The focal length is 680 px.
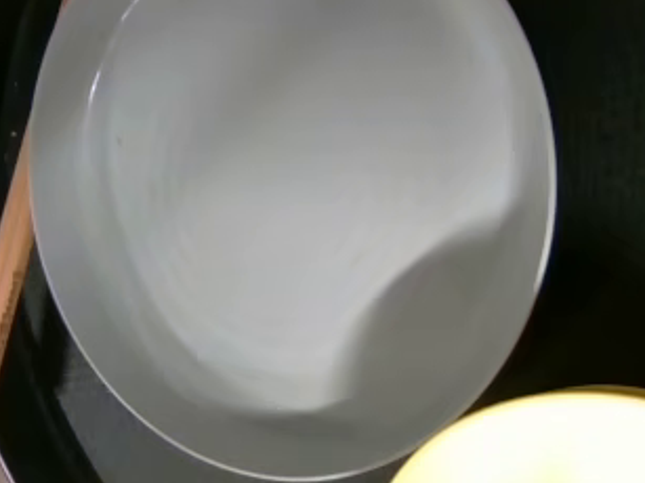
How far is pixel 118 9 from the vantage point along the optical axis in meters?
0.242

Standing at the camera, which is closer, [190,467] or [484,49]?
[484,49]

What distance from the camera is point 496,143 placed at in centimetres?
19.1

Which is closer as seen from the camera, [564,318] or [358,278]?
[564,318]

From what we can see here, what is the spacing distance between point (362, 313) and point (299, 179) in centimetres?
4.8

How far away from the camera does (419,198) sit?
0.673ft

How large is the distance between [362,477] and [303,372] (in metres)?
0.041

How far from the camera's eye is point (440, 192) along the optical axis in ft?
0.663

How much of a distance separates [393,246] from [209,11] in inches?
3.99

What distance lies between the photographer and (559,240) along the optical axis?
192 mm

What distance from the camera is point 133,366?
9.88 inches

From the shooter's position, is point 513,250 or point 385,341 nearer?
point 513,250

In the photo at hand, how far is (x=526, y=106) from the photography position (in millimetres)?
181

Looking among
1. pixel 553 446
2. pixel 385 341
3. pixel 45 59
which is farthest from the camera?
pixel 45 59

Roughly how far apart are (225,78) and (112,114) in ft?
0.165

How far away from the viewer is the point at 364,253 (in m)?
0.216

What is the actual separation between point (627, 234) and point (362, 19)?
9.9 cm

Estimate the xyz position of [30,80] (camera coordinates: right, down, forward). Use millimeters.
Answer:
(-117, -64, 275)

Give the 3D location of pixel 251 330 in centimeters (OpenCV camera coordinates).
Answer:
(-2.5, 3.1, 23.8)

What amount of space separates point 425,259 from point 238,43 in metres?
0.095

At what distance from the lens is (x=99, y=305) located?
0.834 feet

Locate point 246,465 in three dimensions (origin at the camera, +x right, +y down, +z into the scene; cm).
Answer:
(-2.5, 7.5, 22.6)

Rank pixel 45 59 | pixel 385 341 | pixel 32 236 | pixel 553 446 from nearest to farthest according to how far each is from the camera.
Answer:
pixel 553 446, pixel 385 341, pixel 45 59, pixel 32 236
